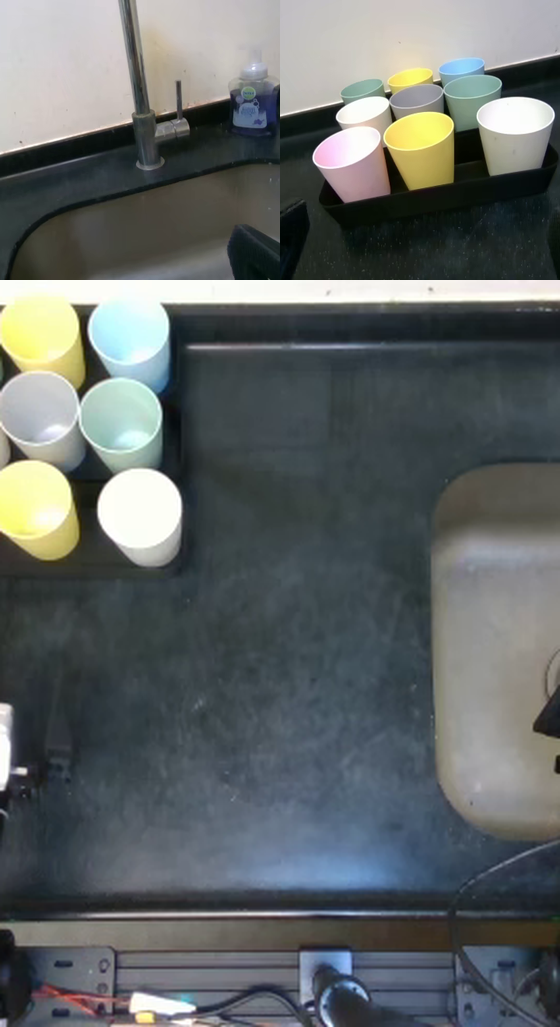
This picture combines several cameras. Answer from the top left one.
What's the camera's distance to the soap bottle at x=254, y=97? Answer in a sentence.
It's about 41.0 cm away.
From the fingertips, how far forward (along the gripper axis) is the tall tap at x=137, y=85? Tell me briefly.
29.4 cm or so.
Work out how far left or right the soap bottle at x=254, y=97 is from the claw. Tell me briefly.
Just about 23.5 cm to the right.
Gripper aimed at the tall tap at x=137, y=85, within 2 cm? (Y/N)
N
